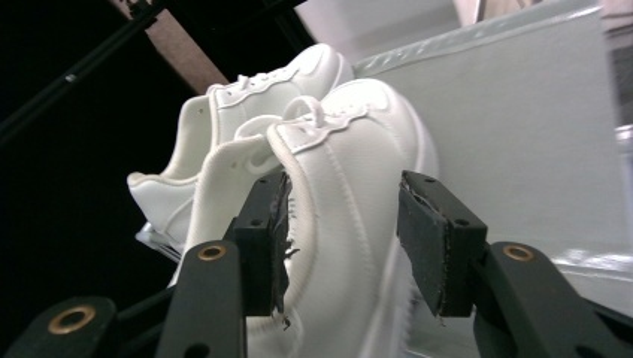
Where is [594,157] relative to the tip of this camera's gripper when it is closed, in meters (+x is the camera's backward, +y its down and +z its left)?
(-0.070, -0.019, -0.149)

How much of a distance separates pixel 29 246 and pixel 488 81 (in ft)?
4.163

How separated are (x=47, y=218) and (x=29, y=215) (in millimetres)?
44

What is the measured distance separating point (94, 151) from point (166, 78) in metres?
0.393

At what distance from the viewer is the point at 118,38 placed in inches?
44.10

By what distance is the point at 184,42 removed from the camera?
54.11 inches

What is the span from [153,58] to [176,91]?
0.471 feet

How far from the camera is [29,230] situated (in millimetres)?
971

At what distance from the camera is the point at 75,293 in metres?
1.070

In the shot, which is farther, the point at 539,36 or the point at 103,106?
the point at 103,106

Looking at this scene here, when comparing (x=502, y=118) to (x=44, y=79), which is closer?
(x=502, y=118)

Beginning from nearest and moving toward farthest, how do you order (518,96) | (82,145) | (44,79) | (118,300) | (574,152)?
1. (574,152)
2. (518,96)
3. (44,79)
4. (82,145)
5. (118,300)

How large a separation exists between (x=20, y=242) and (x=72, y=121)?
0.392m

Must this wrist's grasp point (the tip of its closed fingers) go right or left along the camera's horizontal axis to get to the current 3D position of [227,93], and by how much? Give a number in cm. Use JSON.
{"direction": "left", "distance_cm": 8.3}

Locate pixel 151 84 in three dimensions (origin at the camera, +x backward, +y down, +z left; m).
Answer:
(-1.226, -0.358, 0.623)

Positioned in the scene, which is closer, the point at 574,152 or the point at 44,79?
the point at 574,152

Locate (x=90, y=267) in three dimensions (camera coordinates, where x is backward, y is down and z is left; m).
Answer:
(-1.097, 0.304, 0.768)

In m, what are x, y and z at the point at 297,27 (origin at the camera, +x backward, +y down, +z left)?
(-1.573, -0.735, 0.087)

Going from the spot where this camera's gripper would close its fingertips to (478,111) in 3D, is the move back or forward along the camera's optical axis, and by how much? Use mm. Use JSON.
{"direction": "forward", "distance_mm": 133}

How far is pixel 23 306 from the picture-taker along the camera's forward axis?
0.975m

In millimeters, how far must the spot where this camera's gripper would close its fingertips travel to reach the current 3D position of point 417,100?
212

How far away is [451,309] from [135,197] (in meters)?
0.230

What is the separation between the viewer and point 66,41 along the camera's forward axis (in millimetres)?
1015

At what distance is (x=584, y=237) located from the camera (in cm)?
16.7

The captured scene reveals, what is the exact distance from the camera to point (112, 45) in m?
1.103

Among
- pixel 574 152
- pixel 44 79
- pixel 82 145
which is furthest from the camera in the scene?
pixel 82 145

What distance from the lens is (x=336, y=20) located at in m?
1.441
